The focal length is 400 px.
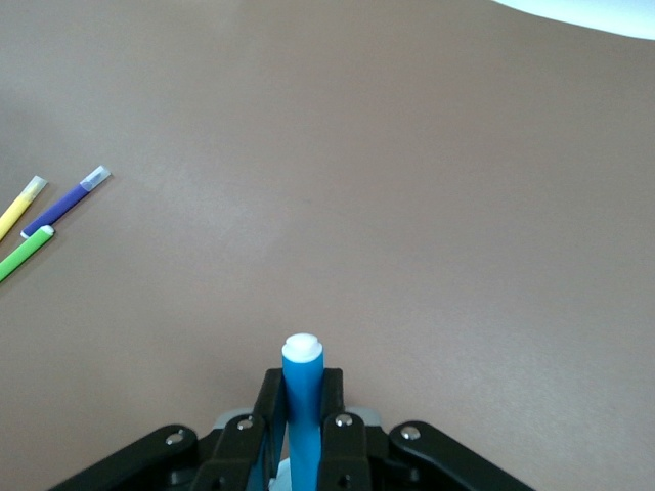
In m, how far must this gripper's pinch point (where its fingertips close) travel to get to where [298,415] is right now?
0.014

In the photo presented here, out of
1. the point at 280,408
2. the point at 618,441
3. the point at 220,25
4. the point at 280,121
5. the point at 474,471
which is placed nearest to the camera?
the point at 474,471

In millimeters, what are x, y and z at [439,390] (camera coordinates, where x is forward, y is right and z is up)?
(327, 91, -118)

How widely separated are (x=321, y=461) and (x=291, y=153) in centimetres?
38.9

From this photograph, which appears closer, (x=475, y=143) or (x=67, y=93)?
(x=475, y=143)

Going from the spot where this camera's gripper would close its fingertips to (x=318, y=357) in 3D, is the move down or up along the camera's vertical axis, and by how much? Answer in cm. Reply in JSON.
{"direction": "up", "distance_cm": 1.9}

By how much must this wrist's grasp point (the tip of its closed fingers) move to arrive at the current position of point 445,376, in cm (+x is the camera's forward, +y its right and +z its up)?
(16.5, 10.7, -4.8)

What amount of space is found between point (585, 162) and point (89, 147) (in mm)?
592

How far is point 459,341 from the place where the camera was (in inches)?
13.23

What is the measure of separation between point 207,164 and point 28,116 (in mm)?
345

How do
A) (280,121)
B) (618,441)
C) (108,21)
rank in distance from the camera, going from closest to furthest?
1. (618,441)
2. (280,121)
3. (108,21)

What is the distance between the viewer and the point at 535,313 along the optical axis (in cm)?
32.9

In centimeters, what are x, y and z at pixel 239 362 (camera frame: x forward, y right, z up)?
(37.6, -8.5, -11.0)

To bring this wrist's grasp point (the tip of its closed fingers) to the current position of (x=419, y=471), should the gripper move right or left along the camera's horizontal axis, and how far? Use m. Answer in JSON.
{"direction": "right", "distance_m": 0.033}

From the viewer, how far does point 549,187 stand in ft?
1.193

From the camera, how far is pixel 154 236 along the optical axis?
45.3cm

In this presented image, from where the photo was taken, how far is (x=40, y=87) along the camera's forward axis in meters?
0.609

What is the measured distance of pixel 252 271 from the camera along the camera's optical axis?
40.7 centimetres

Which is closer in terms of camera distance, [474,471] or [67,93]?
[474,471]

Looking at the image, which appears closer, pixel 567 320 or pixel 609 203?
pixel 567 320

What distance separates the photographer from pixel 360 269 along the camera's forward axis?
0.380 metres

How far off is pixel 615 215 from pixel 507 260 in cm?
10.0

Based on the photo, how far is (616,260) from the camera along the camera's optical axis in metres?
0.328

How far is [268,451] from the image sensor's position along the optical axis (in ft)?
0.404

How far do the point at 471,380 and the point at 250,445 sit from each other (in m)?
0.262

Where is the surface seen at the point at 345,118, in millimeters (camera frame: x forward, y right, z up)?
(447, 18, 146)

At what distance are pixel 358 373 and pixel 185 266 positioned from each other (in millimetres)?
219
